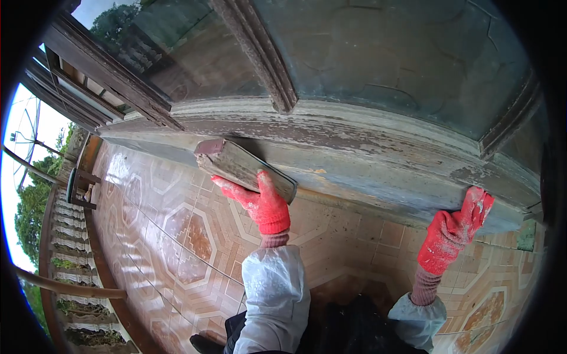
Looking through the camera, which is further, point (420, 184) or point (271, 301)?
point (271, 301)

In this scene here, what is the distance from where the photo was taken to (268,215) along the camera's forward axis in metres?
0.31

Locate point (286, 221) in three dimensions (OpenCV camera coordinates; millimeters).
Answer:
(15, 75, 338)

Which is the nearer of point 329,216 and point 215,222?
point 329,216

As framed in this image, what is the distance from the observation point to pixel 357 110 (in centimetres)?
13.8

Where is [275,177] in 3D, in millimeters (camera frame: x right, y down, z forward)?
(-5, -9, 325)

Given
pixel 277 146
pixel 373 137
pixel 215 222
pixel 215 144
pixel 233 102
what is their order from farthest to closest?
pixel 215 222
pixel 277 146
pixel 215 144
pixel 233 102
pixel 373 137

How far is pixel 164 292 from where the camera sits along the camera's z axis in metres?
0.57

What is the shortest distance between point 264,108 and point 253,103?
0.02 metres

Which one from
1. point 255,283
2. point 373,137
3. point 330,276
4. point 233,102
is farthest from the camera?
point 330,276

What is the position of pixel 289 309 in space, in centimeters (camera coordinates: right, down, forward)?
(2.2, 25.0, 29.2)

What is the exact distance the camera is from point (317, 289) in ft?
1.33

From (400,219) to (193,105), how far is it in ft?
1.61

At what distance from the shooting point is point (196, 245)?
57.0 cm

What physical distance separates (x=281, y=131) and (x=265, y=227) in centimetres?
18.9

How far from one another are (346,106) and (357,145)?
0.05m

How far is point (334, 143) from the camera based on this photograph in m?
0.19

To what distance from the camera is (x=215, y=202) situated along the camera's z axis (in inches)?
22.89

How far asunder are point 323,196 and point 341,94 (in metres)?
0.36

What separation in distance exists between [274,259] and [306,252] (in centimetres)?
17.3

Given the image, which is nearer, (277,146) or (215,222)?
(277,146)

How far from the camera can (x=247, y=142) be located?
306mm

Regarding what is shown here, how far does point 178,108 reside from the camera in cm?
23.8
